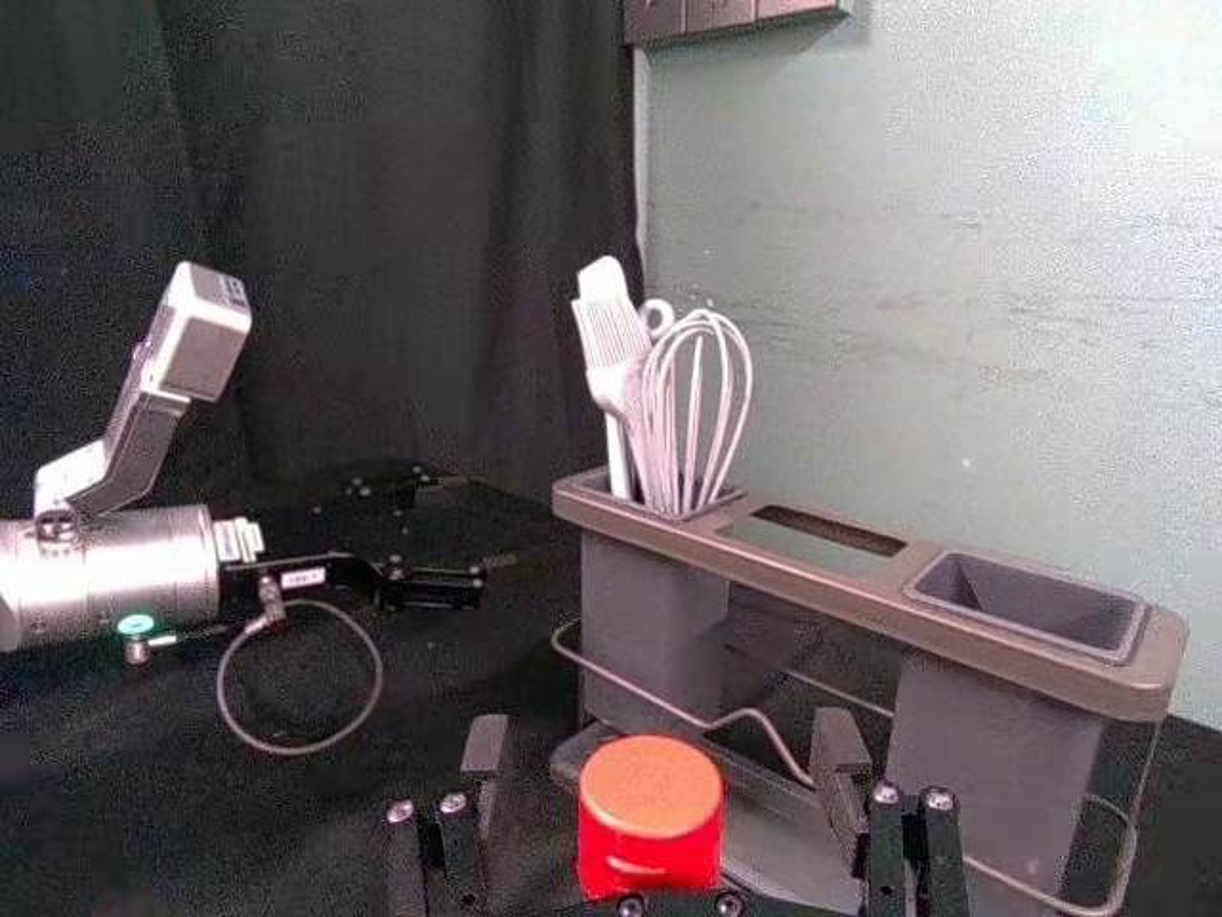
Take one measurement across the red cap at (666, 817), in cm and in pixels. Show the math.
True size ≈ 2.8 cm
Opposite edges: (577, 817), (722, 817)
Size in the image = 722 − 577 = 145 px
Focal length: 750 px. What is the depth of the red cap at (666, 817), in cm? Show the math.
Depth = focal length × true size / size in the image = 750 × 2.8 / 145 = 14.5 cm
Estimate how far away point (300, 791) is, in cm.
38.2
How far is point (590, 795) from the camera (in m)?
0.14
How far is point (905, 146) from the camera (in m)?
0.74
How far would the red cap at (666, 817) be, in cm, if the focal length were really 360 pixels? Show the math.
Depth = focal length × true size / size in the image = 360 × 2.8 / 145 = 7.0 cm
